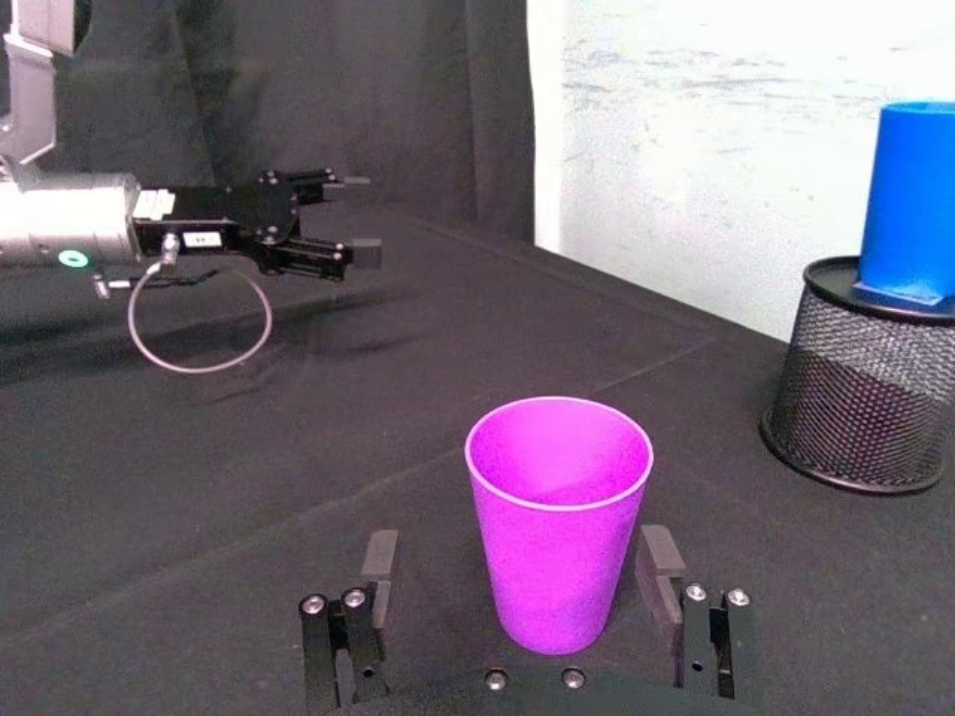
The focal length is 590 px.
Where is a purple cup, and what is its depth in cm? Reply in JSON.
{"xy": [560, 515], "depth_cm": 17.4}
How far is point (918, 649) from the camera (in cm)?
21.9
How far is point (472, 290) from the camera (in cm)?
56.7
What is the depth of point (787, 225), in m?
0.703
